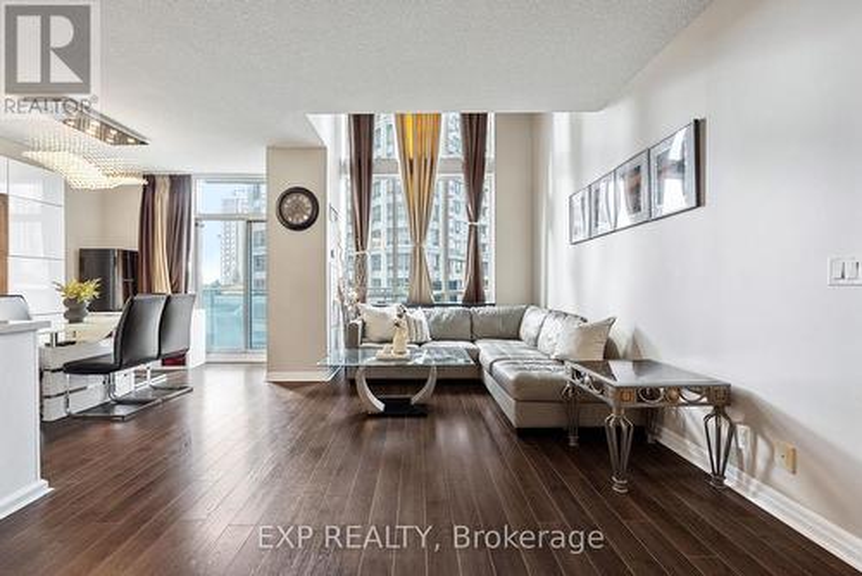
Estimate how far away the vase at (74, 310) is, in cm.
425.4
